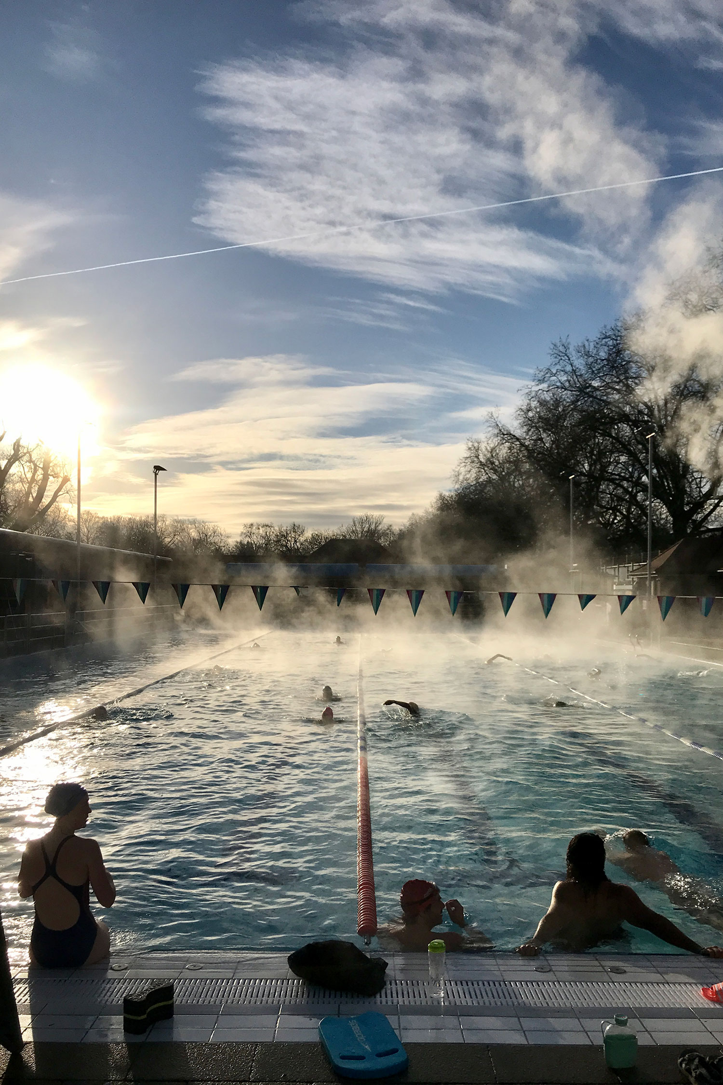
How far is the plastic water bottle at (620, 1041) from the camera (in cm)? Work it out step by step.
Edges: (617, 1014), (621, 1068)
Real span ≈ 19.5 cm
Span in pixels = √((621 − 617)² + (1068 − 1014)²) = 54 px
Focal length ≈ 810 px
Distance = focal length × real span / span in pixels = 810 × 19.5 / 54 = 292.5 cm
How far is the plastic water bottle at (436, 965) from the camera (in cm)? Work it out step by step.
Edges: (436, 939), (438, 997)
Real span ≈ 27.0 cm
Span in pixels = √((438 − 436)² + (997 − 939)²) = 58 px
Distance = focal length × real span / span in pixels = 810 × 27.0 / 58 = 377.1 cm
